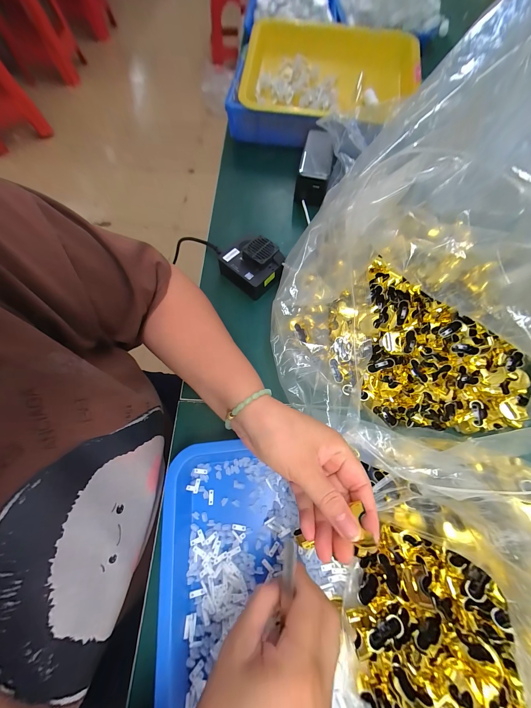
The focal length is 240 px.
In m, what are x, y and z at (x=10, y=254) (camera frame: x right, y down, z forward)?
(-0.152, -0.059, 0.144)

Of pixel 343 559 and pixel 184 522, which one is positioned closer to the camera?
pixel 343 559

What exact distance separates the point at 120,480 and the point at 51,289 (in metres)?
0.159

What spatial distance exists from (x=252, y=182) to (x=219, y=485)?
1.780 ft

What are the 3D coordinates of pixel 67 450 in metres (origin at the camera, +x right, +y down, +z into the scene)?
(-0.145, 0.071, 0.176)

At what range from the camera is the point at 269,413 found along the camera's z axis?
216 millimetres

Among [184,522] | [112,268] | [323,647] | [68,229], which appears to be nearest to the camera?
[323,647]

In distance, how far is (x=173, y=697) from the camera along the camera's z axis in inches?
7.84

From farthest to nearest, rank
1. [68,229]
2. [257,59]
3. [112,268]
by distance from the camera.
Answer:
1. [257,59]
2. [112,268]
3. [68,229]

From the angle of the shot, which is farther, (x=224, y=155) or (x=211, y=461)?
(x=224, y=155)

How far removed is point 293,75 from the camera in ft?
1.465

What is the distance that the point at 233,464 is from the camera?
0.899ft

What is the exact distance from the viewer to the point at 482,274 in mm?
317

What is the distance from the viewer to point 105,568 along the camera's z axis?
0.619ft

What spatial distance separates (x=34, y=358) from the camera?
0.143 m

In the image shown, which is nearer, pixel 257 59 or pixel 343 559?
pixel 343 559

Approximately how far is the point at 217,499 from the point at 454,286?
0.386m

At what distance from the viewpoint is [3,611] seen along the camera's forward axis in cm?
14.2

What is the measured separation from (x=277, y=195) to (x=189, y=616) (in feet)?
2.126

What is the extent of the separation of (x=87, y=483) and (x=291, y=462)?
0.517 ft

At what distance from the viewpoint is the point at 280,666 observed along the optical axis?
0.146 m

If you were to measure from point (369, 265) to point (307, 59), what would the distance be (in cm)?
53.5

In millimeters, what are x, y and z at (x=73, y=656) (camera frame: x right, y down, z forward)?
(-130, 204, 162)
